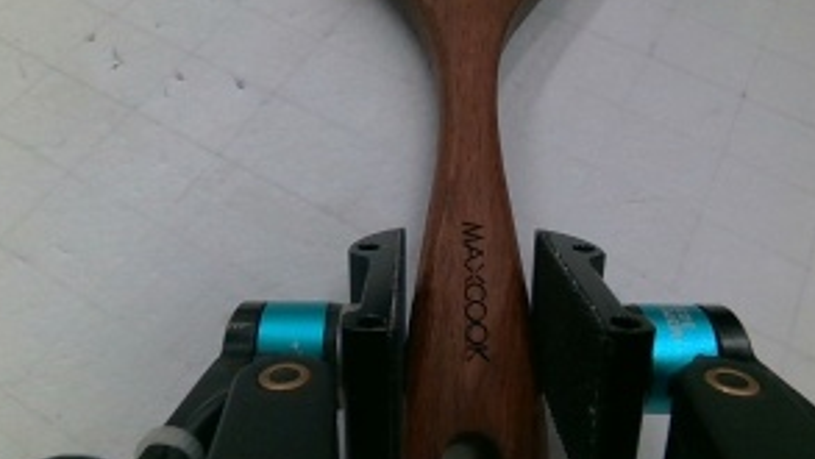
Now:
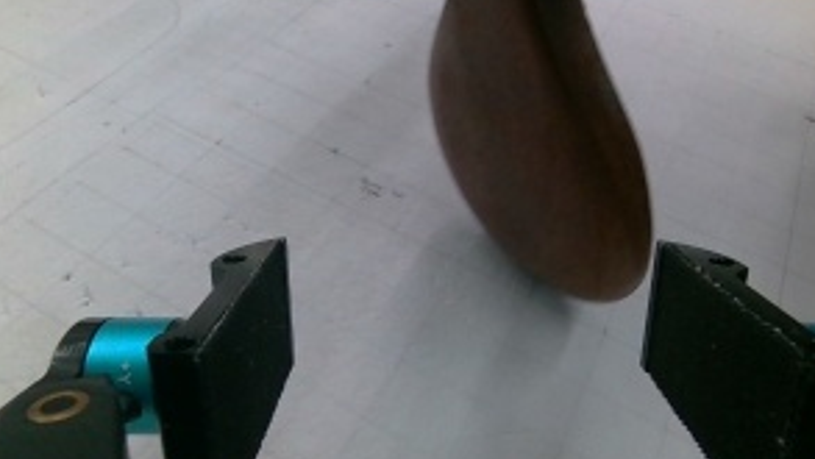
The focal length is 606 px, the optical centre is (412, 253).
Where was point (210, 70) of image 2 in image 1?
out of view
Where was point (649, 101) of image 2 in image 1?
out of view
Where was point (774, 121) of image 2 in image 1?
out of view
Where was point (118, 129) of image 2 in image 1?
out of view
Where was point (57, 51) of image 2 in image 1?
out of view
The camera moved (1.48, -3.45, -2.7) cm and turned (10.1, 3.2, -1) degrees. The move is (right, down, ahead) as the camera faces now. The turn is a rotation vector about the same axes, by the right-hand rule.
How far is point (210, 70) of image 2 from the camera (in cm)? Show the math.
Match in image 1: out of view, so can't triangulate
Depth ≈ 23.7 cm
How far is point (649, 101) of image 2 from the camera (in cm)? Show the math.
Match in image 1: out of view, so can't triangulate
Depth ≈ 25.7 cm
